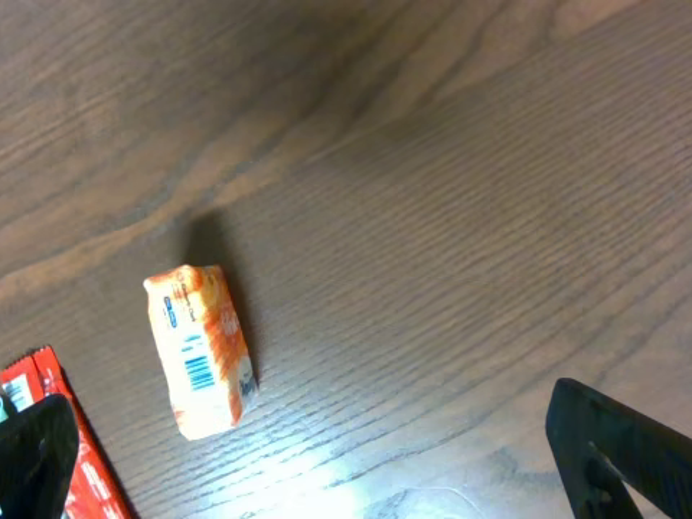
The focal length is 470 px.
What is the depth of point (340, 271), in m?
0.25
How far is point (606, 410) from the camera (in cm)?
7.8
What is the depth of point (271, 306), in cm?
25.5
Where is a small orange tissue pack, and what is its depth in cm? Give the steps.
Location: (201, 345)
Edges: (181, 268), (223, 430)
Size in pixels = sqrt((223 - 181)^2 + (430 - 268)^2) = 167 px
True size: about 7.3 cm
Distance from the camera = focal length * true size / size in pixels = 470 * 7.3 / 167 = 20.5 cm
